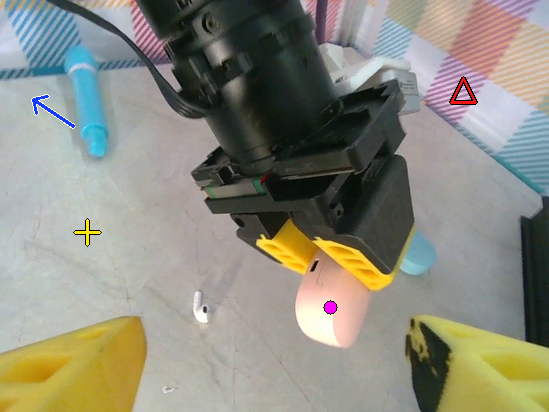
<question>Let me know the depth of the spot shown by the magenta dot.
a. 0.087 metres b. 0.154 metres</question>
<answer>b</answer>
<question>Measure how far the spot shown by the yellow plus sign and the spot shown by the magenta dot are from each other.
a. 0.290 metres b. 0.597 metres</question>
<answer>a</answer>
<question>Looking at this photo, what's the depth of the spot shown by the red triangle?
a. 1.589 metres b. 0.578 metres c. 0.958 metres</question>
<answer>b</answer>
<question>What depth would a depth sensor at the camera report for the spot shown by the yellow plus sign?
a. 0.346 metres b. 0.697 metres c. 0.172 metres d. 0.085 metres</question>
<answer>a</answer>
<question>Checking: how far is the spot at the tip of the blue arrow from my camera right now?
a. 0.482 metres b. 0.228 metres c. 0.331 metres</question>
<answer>a</answer>
